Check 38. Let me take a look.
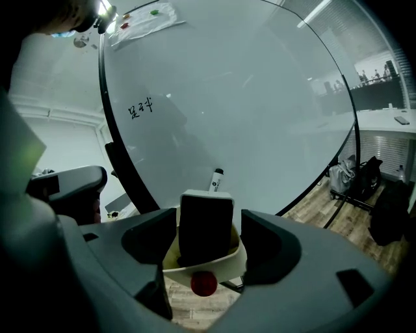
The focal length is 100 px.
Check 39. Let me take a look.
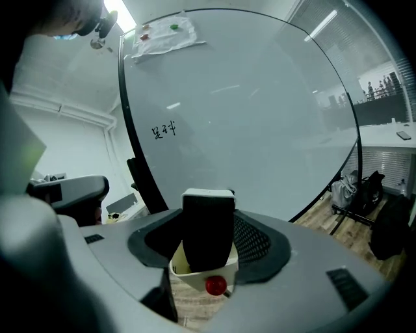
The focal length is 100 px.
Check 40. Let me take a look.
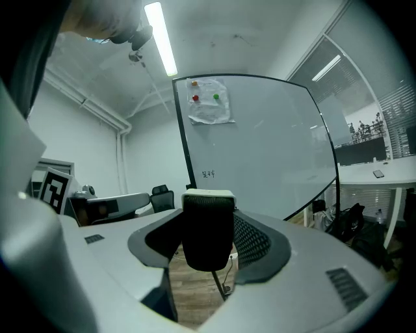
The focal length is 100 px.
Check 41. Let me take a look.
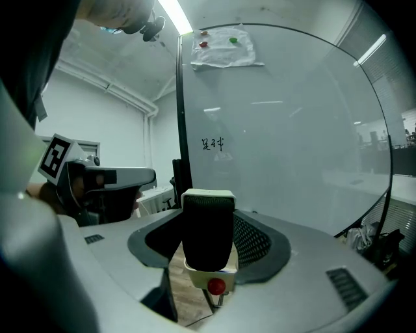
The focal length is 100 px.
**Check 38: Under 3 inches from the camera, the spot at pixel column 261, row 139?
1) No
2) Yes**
1)

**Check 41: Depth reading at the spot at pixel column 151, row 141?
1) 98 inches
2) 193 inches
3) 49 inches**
1)

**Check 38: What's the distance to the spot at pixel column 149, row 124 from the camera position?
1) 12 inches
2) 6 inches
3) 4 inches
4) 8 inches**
2)

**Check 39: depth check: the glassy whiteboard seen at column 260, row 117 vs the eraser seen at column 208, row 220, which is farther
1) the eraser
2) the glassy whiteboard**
2)

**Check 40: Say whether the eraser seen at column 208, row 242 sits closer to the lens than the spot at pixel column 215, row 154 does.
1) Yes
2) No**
1)

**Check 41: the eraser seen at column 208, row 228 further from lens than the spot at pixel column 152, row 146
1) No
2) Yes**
1)

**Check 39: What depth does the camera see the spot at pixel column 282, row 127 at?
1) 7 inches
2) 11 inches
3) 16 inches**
1)

